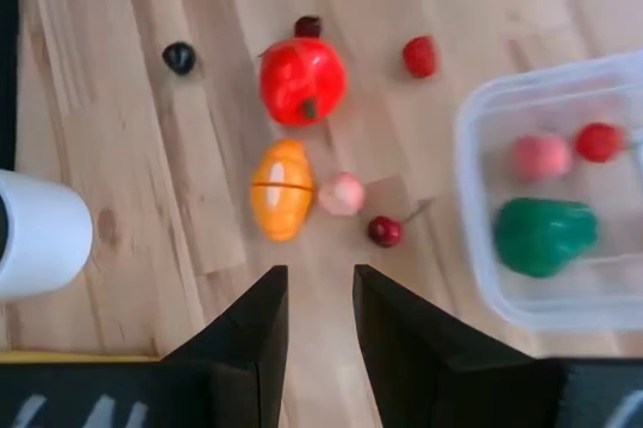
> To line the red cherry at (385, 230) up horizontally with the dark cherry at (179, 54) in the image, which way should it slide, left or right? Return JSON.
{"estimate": "left"}
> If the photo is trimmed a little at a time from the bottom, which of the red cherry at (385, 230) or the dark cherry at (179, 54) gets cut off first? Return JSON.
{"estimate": "the red cherry"}
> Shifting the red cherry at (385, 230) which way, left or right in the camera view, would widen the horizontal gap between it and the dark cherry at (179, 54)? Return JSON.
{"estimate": "right"}
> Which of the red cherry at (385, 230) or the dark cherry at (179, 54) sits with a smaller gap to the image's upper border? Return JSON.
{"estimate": "the dark cherry"}
